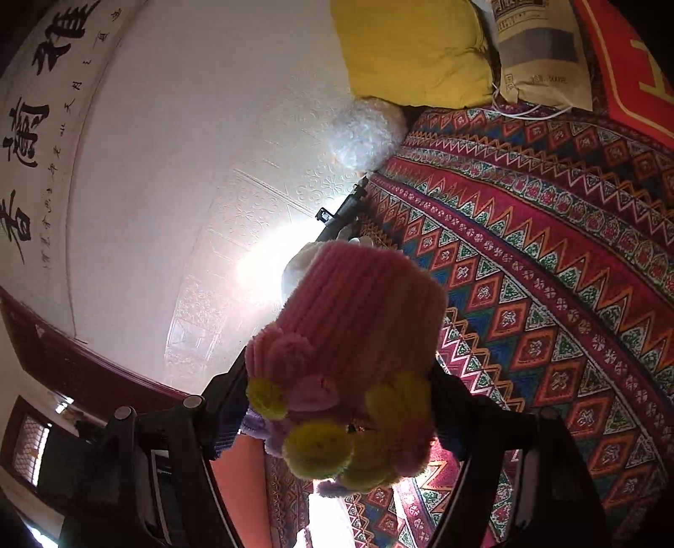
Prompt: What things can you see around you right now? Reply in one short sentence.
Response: I can see a fuzzy pink item with yellow decorations, a patterned cloth, a yellow cushion-like item, a brown paper bag, a white fluffy ball and a wall scroll with calligraphy.

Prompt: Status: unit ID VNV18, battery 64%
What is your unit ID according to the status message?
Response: VNV18

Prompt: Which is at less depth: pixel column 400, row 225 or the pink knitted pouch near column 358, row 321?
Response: The pink knitted pouch near column 358, row 321

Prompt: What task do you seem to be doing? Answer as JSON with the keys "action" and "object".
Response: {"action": "holding or moving", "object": "fuzzy pink item with yellow decorations"}

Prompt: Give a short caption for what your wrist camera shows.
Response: Gripper holding a fuzzy pink item over patterned cloth

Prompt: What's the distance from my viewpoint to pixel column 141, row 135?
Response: Roughly 45.7 cm

